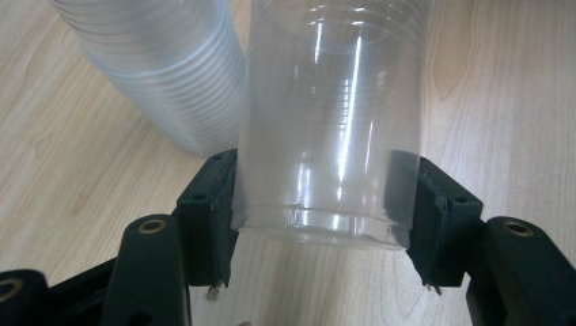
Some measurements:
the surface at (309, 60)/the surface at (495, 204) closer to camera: The surface at (309, 60)
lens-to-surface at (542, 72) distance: 211 mm
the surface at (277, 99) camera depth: 78 mm
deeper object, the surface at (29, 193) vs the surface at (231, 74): The surface at (29, 193)
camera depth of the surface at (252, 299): 173 mm
